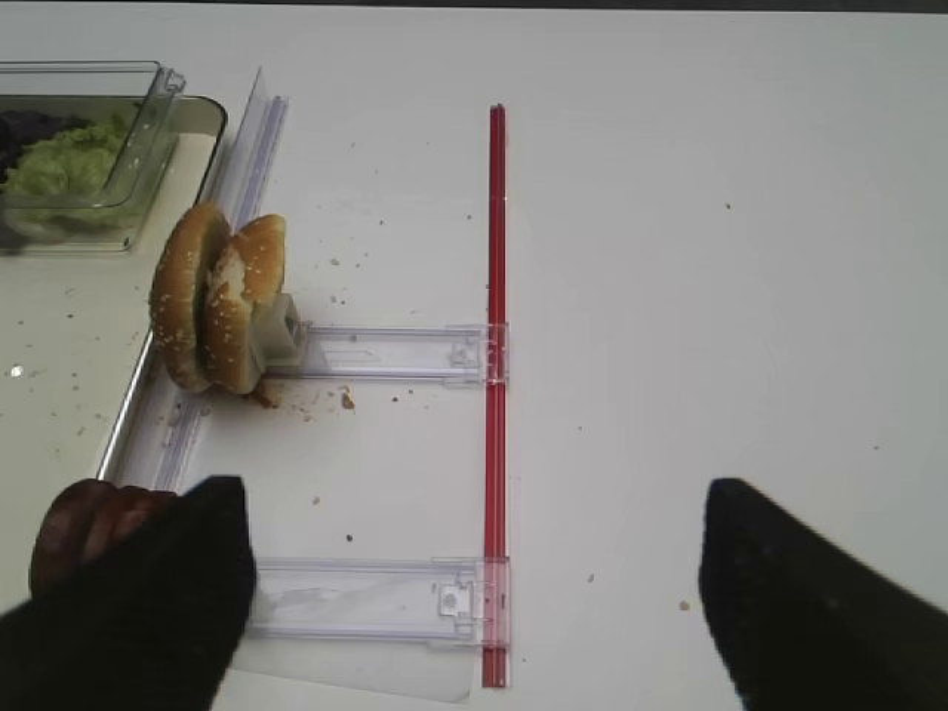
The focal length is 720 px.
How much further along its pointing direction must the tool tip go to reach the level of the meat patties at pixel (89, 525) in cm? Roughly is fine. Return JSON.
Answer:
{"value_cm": 13}
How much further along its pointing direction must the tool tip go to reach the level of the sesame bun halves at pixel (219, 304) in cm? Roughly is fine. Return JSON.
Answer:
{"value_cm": 21}
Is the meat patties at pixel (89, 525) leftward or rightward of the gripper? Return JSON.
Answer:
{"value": "left"}
